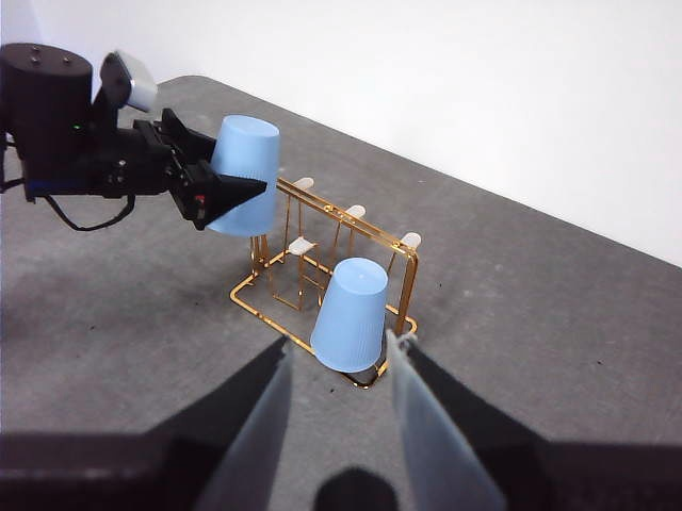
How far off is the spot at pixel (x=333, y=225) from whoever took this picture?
Approximately 76.6 cm.
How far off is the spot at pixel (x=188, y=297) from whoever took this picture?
Approximately 62.7 cm.
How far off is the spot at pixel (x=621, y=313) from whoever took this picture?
Approximately 68.3 cm.
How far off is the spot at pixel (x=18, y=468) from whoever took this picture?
Approximately 5.2 cm.
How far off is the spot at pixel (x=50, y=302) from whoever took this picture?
Approximately 59.7 cm.
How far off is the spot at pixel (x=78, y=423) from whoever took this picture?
Approximately 49.1 cm.
